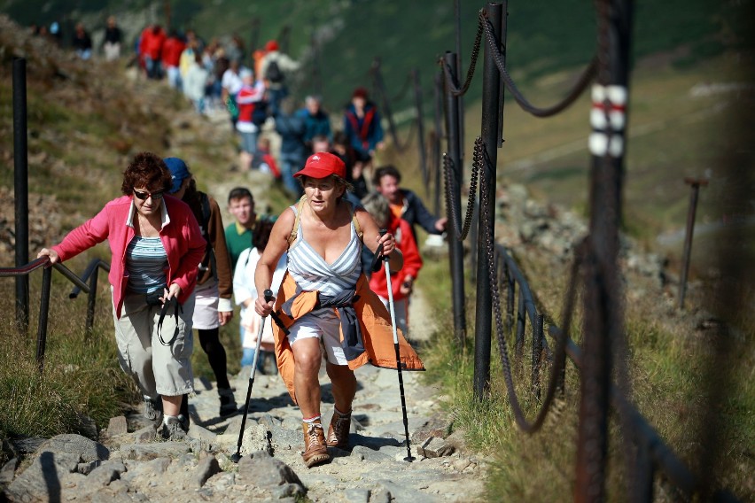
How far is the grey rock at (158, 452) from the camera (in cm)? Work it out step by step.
Endpoints: (119, 452), (189, 449)
Actual size ≈ 38.4 cm
Apparent size = √((189 - 119)² + (452 - 449)²) = 70 px
Focal length ≈ 1900 px
Distance = focal length · actual size / apparent size = 1900 · 38.4 / 70 = 1042.3 cm
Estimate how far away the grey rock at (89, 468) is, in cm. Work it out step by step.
Endpoints: (77, 467), (99, 464)
Actual size ≈ 11.8 cm
Apparent size = √((99 - 77)² + (467 - 464)²) = 22 px
Distance = focal length · actual size / apparent size = 1900 · 11.8 / 22 = 1019.1 cm
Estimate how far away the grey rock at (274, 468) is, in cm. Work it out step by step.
Endpoints: (238, 472), (295, 472)
Actual size ≈ 28.4 cm
Apparent size = 295 - 238 = 57 px
Distance = focal length · actual size / apparent size = 1900 · 28.4 / 57 = 946.7 cm
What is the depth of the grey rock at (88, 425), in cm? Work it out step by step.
Endpoints: (78, 414), (96, 439)
Actual size ≈ 18.5 cm
Apparent size = √((96 - 78)² + (439 - 414)²) = 31 px
Distance = focal length · actual size / apparent size = 1900 · 18.5 / 31 = 1133.9 cm
